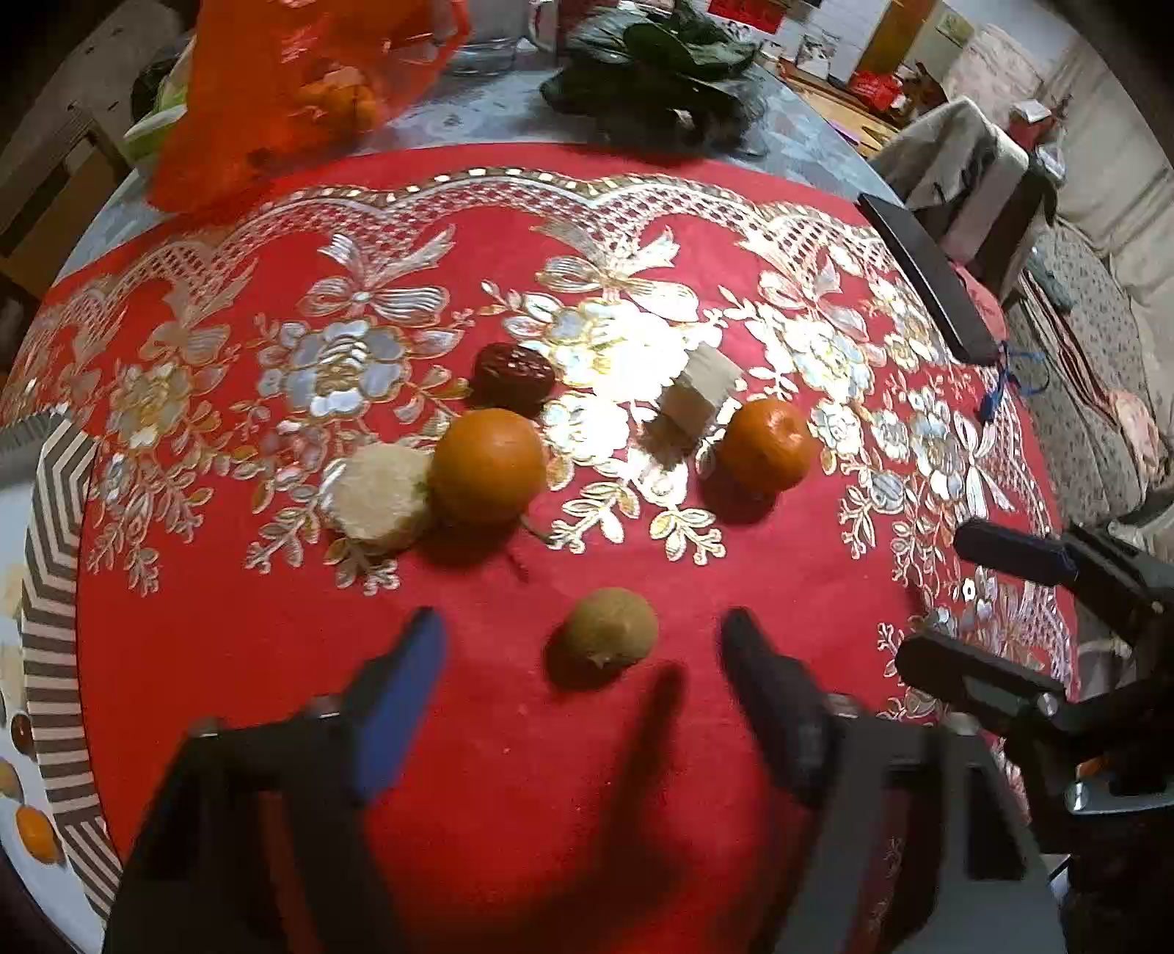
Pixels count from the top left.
A horizontal scan of the image sees the smooth orange mandarin at x=489, y=464 before the white cut chunk. At which edge, right or left, does the scan finish?
Options: left | right
right
If the dark red wrinkled date and the white cut chunk swapped places, would the dark red wrinkled date end up farther right in the picture?
Options: yes | no
yes
